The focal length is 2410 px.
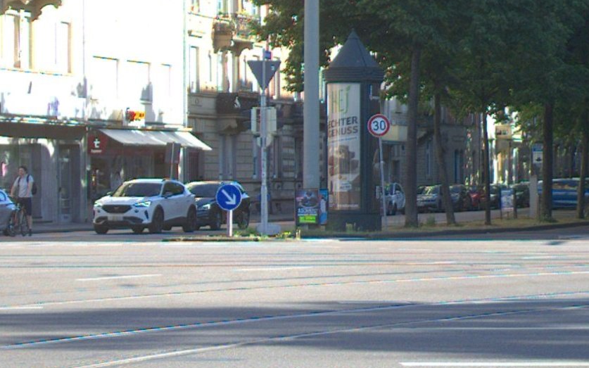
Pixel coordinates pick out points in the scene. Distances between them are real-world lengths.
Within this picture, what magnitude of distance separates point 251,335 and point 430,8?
162 feet

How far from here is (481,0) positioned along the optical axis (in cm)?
7165

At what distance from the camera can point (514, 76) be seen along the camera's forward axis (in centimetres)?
7949

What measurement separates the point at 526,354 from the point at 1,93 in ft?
202

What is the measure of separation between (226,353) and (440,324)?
3500 millimetres

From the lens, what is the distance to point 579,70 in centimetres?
7931

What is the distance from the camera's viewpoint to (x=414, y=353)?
700 inches

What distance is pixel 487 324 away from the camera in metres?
20.7

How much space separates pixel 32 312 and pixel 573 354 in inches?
244

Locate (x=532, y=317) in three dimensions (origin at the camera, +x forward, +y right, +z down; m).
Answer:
(21.52, 2.12, 1.19)

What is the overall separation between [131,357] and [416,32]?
5383 centimetres

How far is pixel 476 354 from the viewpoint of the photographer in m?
17.8

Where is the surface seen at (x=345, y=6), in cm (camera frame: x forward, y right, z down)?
(6862, 146, -501)

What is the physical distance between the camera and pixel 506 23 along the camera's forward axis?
68.4 meters

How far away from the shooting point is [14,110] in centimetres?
7924

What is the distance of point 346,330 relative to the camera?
1980cm

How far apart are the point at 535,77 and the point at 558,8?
580 centimetres

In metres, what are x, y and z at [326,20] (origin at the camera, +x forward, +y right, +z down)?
(61.62, 0.81, -4.15)
